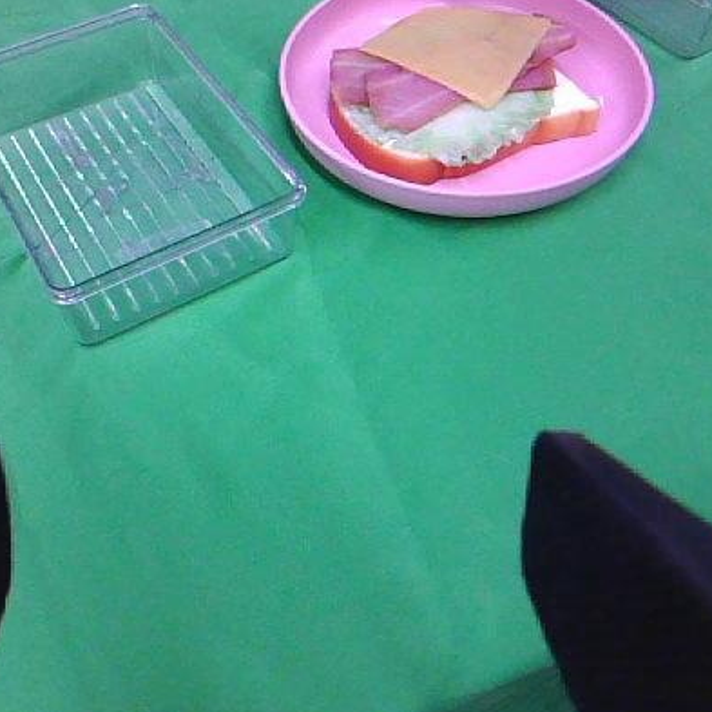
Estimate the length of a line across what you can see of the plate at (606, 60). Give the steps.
Actual span ≈ 20.8 cm
Opposite edges: (281, 91), (653, 91)
Apparent span = 653 − 281 = 372 px
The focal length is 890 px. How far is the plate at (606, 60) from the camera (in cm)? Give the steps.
Distance from the camera = focal length × actual span / apparent span = 890 × 20.8 / 372 = 49.8 cm
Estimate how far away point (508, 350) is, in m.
0.428
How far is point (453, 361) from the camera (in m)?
0.425
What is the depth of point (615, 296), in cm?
44.7
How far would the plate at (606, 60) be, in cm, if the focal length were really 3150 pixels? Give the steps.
Distance from the camera = focal length × actual span / apparent span = 3150 × 20.8 / 372 = 176.1 cm
